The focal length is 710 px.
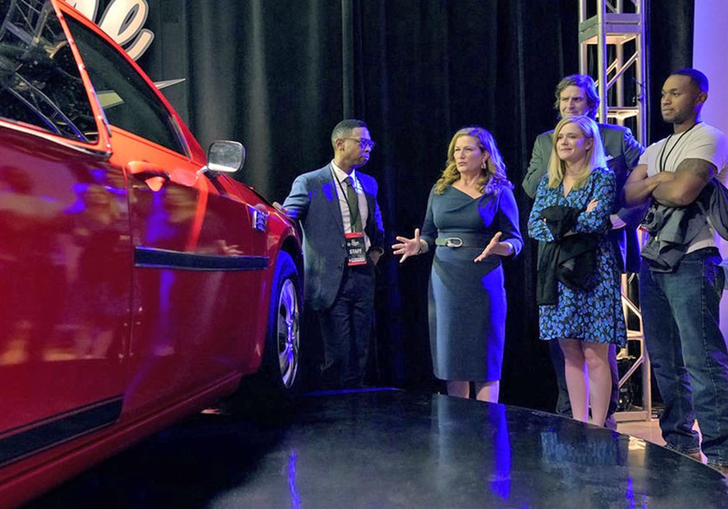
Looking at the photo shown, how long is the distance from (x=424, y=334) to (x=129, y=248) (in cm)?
359

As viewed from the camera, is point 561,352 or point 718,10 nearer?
point 561,352

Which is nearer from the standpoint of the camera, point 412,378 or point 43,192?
point 43,192

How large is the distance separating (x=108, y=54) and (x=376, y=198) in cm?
273

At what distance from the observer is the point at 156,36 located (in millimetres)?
4398

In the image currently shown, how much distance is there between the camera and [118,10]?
4.28 m

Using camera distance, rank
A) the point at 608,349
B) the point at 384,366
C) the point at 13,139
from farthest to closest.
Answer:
1. the point at 384,366
2. the point at 608,349
3. the point at 13,139

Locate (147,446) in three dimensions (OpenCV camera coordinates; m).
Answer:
(-0.53, 0.47, 1.74)

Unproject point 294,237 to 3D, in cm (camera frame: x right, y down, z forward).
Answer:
(-26, -6, 263)

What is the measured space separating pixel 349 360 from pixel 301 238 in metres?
0.98

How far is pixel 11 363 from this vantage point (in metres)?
0.96

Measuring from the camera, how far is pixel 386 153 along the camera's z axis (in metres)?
4.60

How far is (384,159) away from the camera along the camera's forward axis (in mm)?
4617

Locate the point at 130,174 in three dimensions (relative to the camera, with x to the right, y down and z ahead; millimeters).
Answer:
(-447, -153, 1355)

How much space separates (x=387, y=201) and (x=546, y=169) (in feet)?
4.41

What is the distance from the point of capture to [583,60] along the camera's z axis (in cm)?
423

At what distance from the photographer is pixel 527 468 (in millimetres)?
1487

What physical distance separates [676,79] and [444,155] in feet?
6.59

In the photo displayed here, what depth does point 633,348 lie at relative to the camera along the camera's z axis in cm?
463

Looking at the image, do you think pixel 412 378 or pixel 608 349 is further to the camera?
pixel 412 378

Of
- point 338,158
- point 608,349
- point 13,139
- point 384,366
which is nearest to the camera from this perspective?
point 13,139

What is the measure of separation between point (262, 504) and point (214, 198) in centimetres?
80

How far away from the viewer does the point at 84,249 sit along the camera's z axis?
1139 mm
